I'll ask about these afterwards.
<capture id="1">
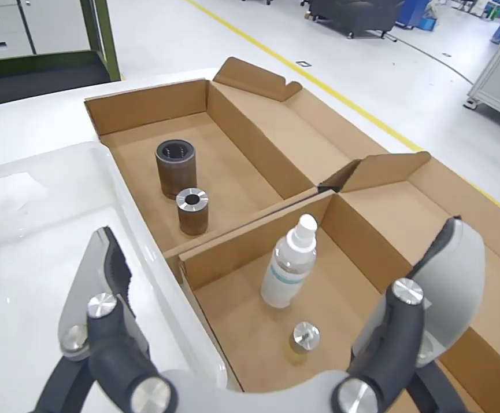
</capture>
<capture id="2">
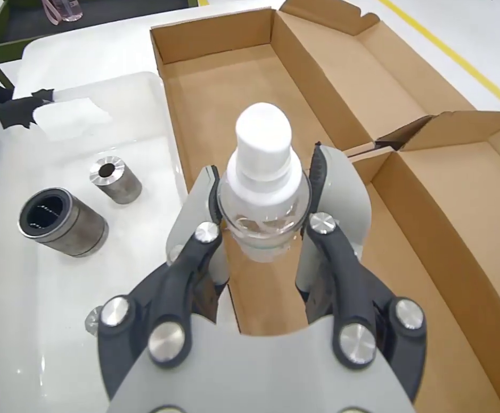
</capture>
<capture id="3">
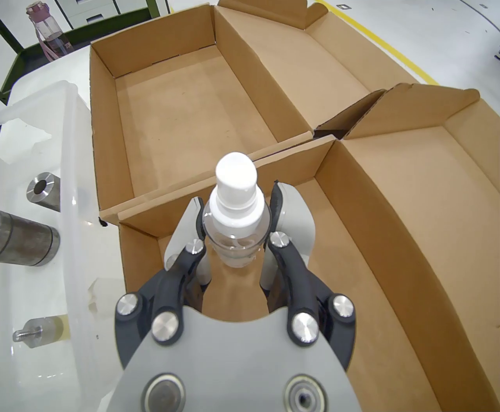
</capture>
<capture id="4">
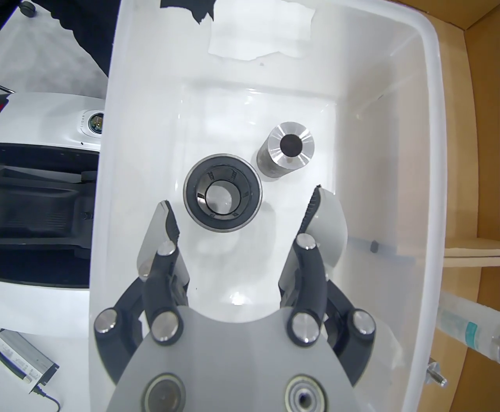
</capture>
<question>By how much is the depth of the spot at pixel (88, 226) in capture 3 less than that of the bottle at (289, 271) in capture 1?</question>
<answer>11 centimeters</answer>
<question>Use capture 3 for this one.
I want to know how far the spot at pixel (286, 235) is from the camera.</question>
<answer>approximately 9 centimeters</answer>
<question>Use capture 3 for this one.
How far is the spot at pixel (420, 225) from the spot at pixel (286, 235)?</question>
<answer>approximately 13 centimeters</answer>
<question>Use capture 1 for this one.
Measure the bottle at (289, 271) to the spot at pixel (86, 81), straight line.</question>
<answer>approximately 103 centimeters</answer>
